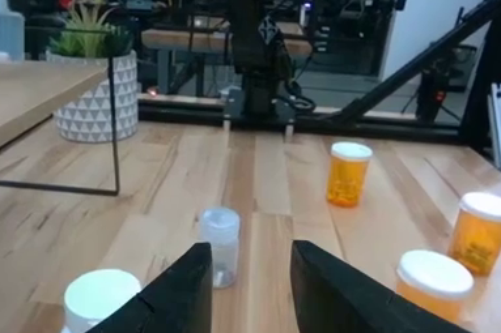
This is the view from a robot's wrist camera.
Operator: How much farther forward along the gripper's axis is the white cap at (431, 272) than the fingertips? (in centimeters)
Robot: Approx. 14.1 cm
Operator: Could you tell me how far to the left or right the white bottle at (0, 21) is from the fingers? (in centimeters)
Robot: 18.5 cm left
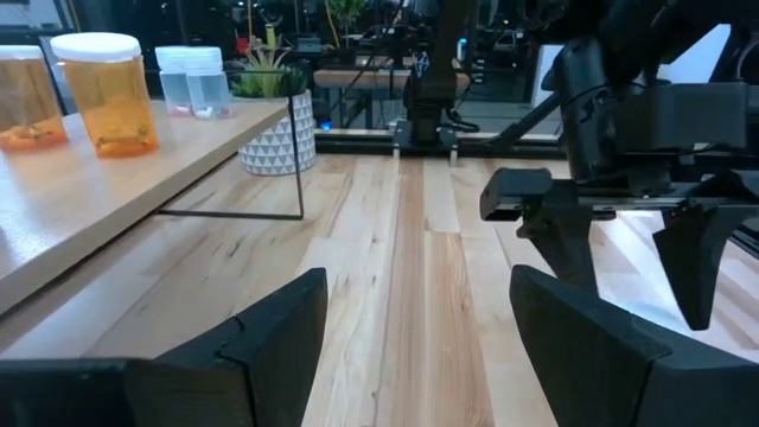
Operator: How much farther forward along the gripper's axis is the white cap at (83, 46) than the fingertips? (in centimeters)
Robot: Approx. 15.8 cm
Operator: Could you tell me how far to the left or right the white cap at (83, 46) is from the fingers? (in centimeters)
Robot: 19.5 cm left
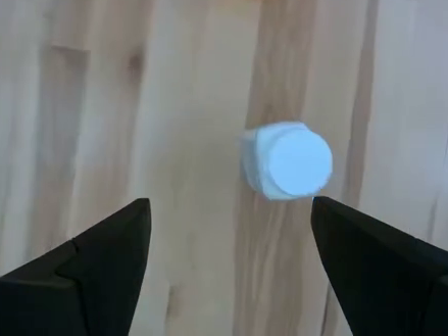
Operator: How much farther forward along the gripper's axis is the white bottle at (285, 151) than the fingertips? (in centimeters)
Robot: Approx. 8.6 cm
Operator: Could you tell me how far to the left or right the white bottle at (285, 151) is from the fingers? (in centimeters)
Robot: 3.9 cm right
